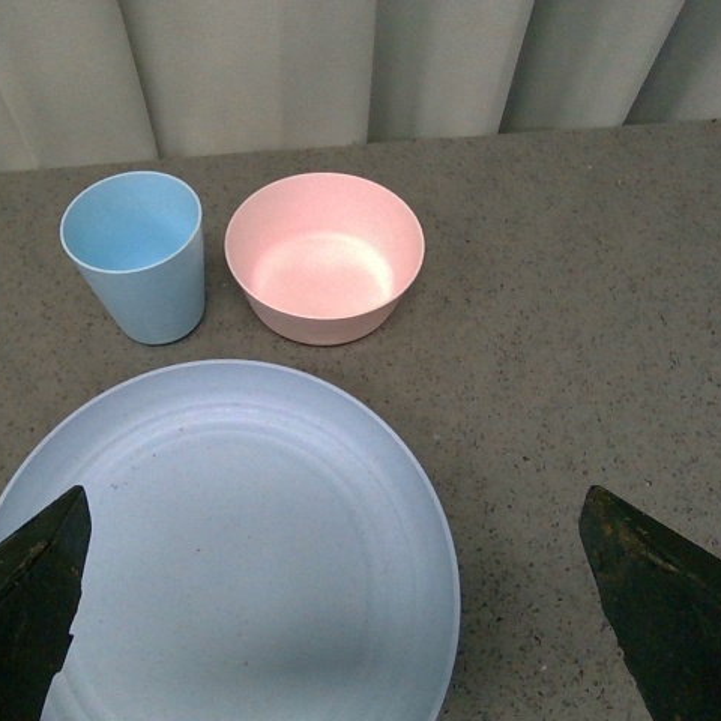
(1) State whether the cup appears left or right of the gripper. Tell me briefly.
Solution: Going by the photo, left.
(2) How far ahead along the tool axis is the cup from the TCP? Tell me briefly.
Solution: 10.8 inches.
